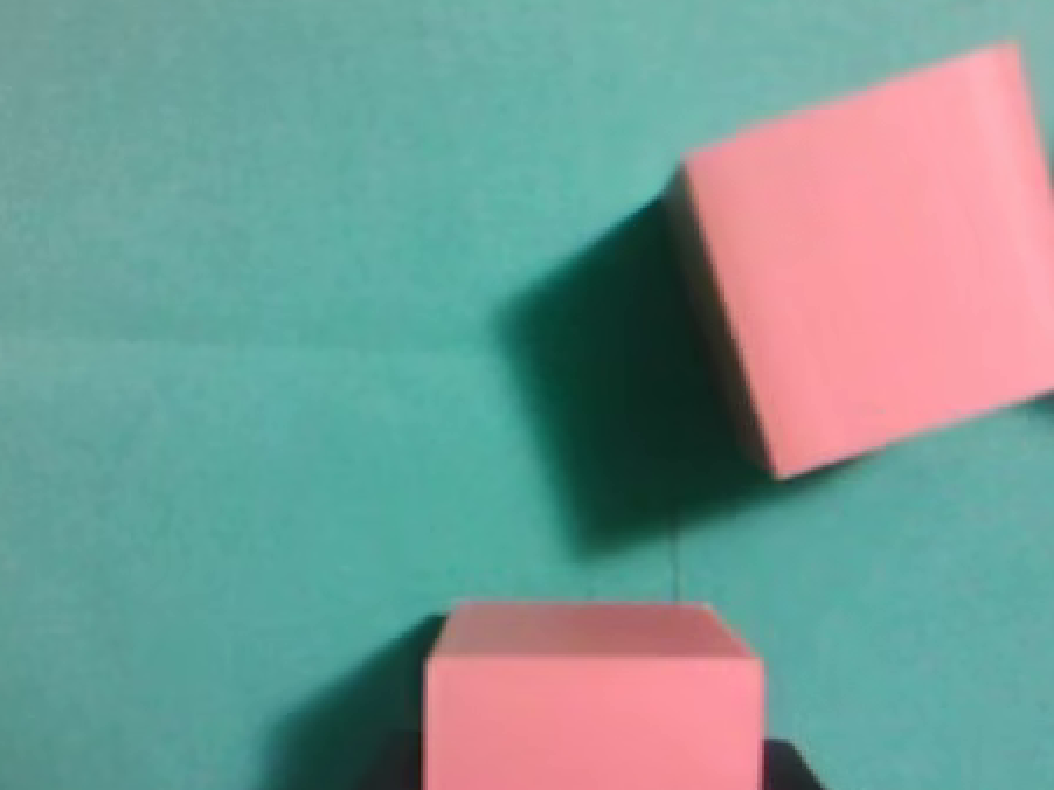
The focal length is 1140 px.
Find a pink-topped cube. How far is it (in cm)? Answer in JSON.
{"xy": [875, 251], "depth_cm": 10.3}
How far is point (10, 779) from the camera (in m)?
0.143
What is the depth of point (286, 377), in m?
0.135
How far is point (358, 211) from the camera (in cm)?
13.2
